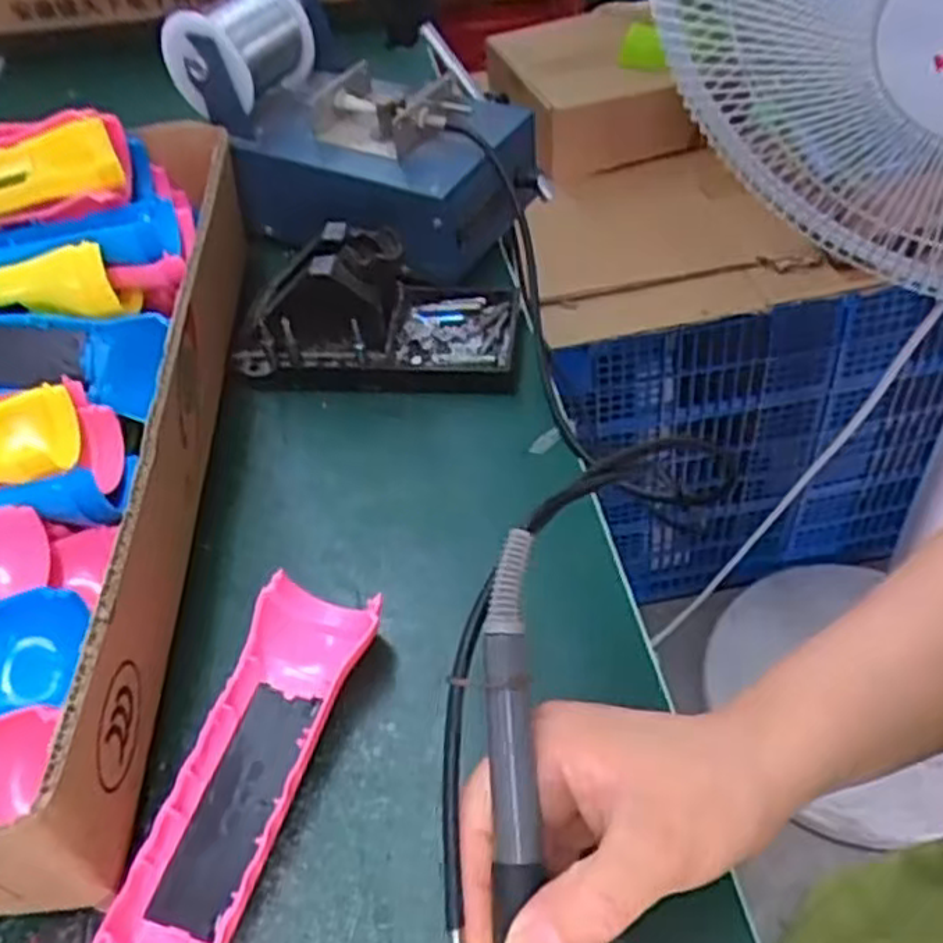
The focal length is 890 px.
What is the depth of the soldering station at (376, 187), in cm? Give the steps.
Edges: (230, 142), (514, 215)
Real size ≈ 18.3 cm
Apparent size = √((514 − 230)² + (215 − 142)²) = 293 px
Depth = focal length × real size / apparent size = 890 × 18.3 / 293 = 55.6 cm
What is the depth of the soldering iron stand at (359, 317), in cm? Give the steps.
Edges: (249, 309), (520, 317)
Real size ≈ 14.9 cm
Apparent size = √((520 − 249)² + (317 − 309)²) = 271 px
Depth = focal length × real size / apparent size = 890 × 14.9 / 271 = 48.9 cm
